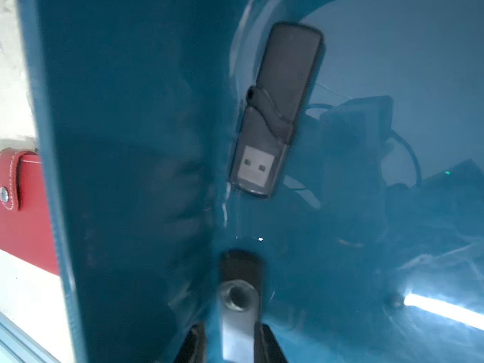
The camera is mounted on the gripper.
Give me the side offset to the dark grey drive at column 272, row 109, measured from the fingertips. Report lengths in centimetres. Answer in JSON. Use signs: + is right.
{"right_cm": 1.3}
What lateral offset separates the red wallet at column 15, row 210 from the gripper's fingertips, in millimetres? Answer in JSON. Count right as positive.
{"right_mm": -139}
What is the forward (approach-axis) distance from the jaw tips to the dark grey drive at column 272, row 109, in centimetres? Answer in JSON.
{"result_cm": 1.9}
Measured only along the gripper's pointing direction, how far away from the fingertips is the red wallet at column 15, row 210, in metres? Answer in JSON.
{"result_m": 0.070}
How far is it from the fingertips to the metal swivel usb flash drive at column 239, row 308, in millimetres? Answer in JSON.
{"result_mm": 11}
